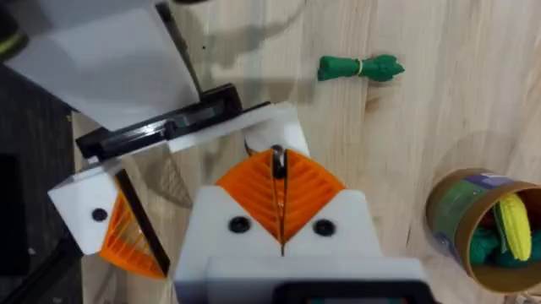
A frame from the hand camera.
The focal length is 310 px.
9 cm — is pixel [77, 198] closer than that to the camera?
No
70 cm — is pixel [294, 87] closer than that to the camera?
Yes
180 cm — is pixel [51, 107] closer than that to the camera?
Yes
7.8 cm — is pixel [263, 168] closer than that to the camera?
No
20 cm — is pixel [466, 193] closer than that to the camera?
No
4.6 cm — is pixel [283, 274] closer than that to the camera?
No
